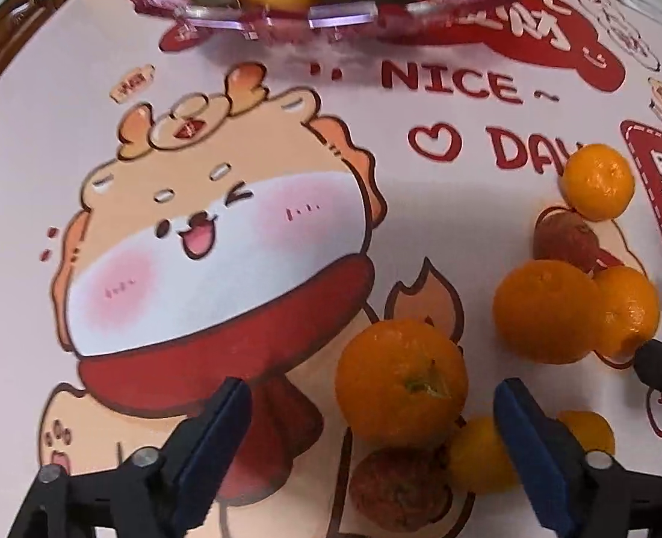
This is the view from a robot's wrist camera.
Query: How far is point (80, 168) located from point (383, 470), in inches? Roughly is fine.
Result: 9
Query: From where this photo was taken, how far away is point (504, 179), in inches? Roughly is fine.
Result: 7
Query: Point (496, 29) further away than point (304, 153)? Write 1 for yes and 0 for no.
Result: 1
Query: Find the distance between point (300, 191) and the camera. Measure in inches. Roughly is fine.
Result: 7
Query: Please tell me the depth of point (383, 470) as seen from the camera. Measure in inches. Roughly is fine.
Result: 4
Query: Depth of point (80, 168) from the viewer, in inches? Roughly is fine.
Result: 7
Query: How far from the camera would you say point (482, 199) is, in inches? Roughly is fine.
Result: 7
Query: Report the point-to-point distance between point (504, 179) and point (496, 29). Measure in inches. Roughly is fine.
Result: 7
